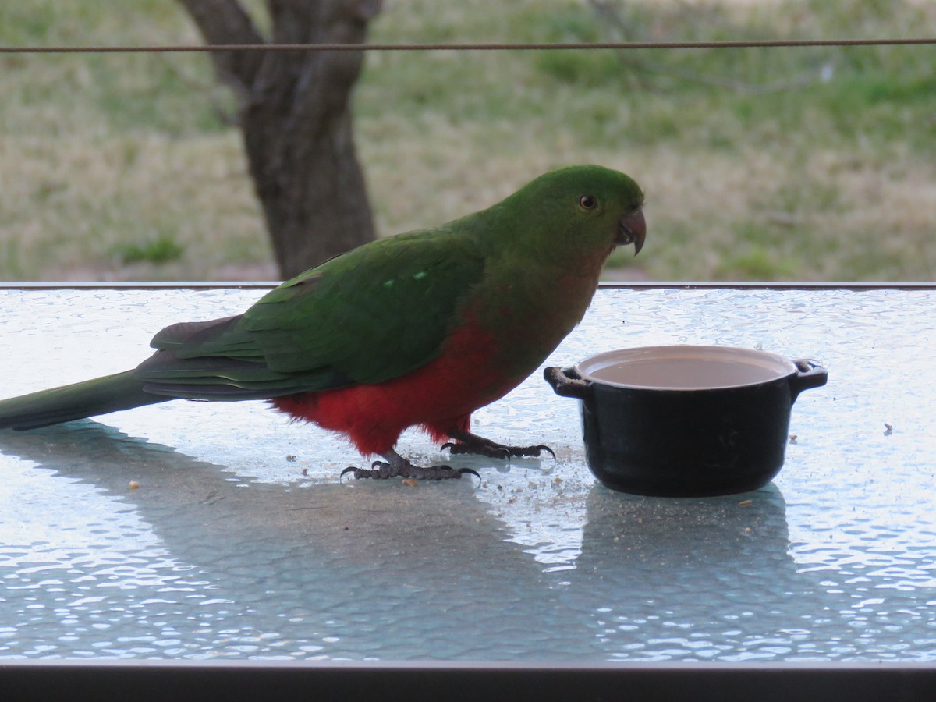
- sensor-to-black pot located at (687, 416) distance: 34.3 inches
